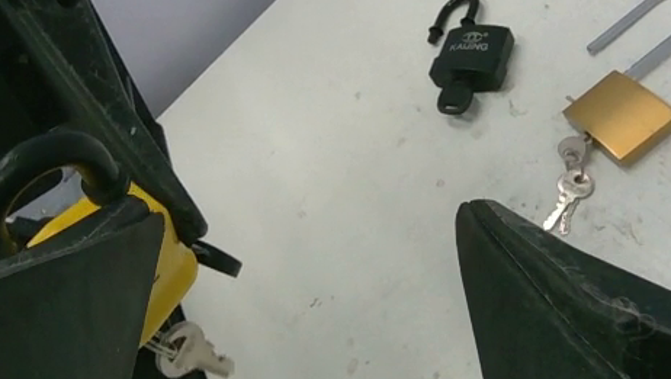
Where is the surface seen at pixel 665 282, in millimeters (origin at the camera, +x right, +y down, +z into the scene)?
(183, 51, 359)

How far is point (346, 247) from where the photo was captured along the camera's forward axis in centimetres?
49.8

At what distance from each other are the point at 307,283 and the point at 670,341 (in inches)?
17.49

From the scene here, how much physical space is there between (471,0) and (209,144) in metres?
0.306

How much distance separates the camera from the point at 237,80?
695 mm

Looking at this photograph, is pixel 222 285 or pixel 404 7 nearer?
pixel 222 285

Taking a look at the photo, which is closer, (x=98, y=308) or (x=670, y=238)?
(x=98, y=308)

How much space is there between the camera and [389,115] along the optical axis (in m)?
0.537

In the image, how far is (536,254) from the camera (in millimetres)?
106

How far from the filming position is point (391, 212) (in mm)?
489

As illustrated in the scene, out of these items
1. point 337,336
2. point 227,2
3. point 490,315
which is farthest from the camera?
point 227,2

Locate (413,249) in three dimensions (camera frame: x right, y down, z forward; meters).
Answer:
(0.056, 0.042, 0.463)

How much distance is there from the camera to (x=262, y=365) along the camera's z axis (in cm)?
49.2

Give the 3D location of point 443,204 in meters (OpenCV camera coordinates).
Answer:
(0.079, 0.010, 0.466)

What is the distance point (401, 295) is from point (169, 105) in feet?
1.538

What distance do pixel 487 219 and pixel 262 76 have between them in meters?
0.569

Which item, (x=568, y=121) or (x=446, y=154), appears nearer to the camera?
(x=568, y=121)

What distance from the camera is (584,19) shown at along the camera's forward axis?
0.470m

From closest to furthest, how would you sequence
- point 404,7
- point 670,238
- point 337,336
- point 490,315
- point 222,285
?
point 490,315
point 670,238
point 337,336
point 222,285
point 404,7

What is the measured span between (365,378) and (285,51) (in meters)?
0.368

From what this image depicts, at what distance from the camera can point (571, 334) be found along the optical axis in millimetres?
88

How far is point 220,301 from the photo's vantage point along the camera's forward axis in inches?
21.59

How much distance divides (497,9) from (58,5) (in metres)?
0.416
